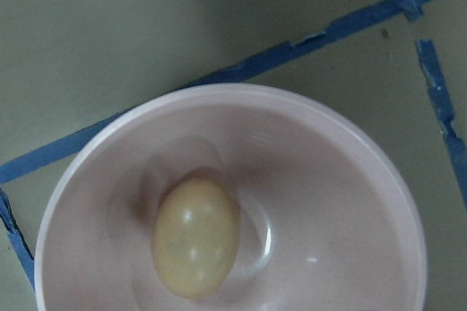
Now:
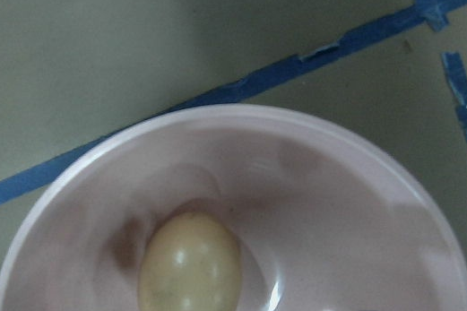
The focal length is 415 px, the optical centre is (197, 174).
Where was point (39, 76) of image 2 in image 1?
[63, 60]
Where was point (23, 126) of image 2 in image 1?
[49, 104]
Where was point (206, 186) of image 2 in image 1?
[209, 157]
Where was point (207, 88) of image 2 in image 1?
[210, 70]
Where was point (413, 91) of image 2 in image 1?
[390, 74]
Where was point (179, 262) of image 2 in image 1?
[187, 220]
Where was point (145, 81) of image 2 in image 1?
[156, 64]
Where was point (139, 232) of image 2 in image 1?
[151, 196]
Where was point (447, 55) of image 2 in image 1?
[421, 42]
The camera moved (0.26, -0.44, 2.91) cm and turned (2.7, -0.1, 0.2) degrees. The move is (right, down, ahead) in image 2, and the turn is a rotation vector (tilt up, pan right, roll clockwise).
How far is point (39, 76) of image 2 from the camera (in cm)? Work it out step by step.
Match in image 1: (63, 60)
Lens distortion: small
Corrected for the turn = (63, 60) rotated by (-2.7, 0.1, -0.2) degrees = (65, 81)
Disparity in x = 65 − 39 = 26 px
Pixels from centre = 65 − 197 = -132 px
Depth = (focal length × move right − pixels from centre × move ahead) / disparity = (415 × 0.26 − (-132) × 2.91) / 26 = (107.9 − (-384.12)) / 26 = 492.02 / 26 = 18.9 cm
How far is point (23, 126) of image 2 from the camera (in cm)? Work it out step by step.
Match in image 1: (49, 104)
Lens distortion: small
Corrected for the turn = (49, 104) rotated by (-2.7, 0.1, -0.2) degrees = (51, 125)
Disparity in x = 51 − 23 = 28 px
Pixels from centre = 51 − 197 = -146 px
Depth = (focal length × move right − pixels from centre × move ahead) / disparity = (415 × 0.26 − (-146) × 2.91) / 28 = (107.9 − (-424.86)) / 28 = 532.76 / 28 = 19.0 cm
